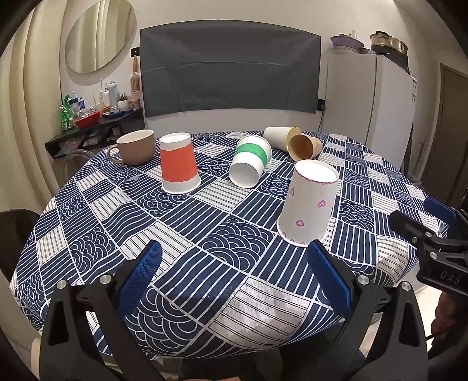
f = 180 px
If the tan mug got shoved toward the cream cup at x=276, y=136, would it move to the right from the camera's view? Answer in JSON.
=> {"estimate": "yes"}
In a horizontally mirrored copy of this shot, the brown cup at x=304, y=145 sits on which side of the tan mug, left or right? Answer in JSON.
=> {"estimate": "left"}
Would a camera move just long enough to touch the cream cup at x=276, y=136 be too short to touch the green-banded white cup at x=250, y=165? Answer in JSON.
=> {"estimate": "no"}
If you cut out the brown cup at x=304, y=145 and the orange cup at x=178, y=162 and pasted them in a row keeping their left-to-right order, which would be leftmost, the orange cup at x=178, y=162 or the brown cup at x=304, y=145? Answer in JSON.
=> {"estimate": "the orange cup"}
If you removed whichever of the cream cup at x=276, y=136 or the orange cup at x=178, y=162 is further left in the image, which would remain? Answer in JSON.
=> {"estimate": "the cream cup"}
